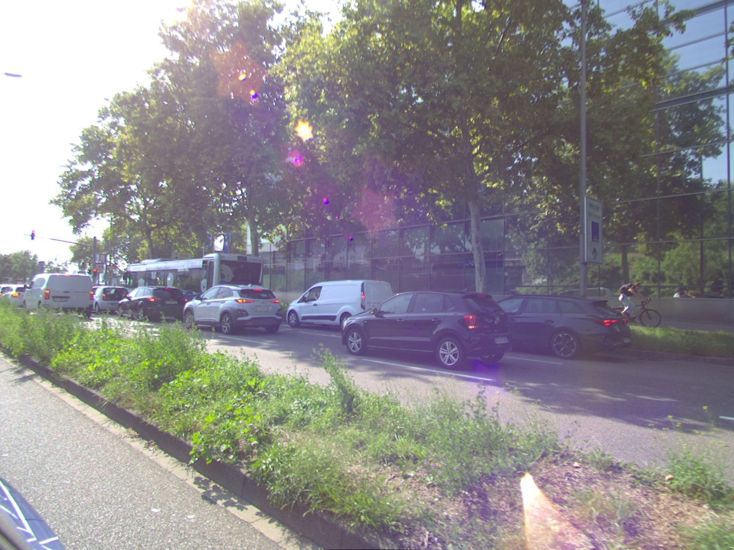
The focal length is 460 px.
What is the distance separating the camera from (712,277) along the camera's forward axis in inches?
745

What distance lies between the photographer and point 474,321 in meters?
7.87

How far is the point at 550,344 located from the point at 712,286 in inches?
525

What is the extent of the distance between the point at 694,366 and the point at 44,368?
40.1 feet

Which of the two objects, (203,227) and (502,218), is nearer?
(502,218)

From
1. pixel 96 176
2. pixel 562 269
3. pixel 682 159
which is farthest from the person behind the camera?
pixel 562 269

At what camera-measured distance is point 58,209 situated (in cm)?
3454

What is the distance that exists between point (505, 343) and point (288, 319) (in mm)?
11092

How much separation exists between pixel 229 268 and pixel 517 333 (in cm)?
1572

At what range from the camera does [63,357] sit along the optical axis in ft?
24.7

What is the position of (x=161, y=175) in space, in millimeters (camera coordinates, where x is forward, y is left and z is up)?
(23733, 10574, 4963)

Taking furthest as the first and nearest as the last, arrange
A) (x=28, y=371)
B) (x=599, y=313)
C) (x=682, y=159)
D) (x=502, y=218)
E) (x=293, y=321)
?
1. (x=502, y=218)
2. (x=682, y=159)
3. (x=293, y=321)
4. (x=599, y=313)
5. (x=28, y=371)

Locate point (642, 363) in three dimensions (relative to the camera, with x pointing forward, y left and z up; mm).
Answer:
(9706, -5898, -1847)

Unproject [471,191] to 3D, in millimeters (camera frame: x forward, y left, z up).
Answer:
(16334, -3764, 2918)

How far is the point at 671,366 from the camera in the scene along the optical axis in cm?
956

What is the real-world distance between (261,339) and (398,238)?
80.6 feet

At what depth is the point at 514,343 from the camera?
8.29m

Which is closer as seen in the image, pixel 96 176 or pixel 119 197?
pixel 119 197

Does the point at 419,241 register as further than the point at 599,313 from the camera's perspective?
Yes

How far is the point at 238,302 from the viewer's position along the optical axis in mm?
13752

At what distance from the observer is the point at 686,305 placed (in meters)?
19.5

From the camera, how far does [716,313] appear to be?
1878 cm

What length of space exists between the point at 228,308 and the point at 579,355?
9.79m
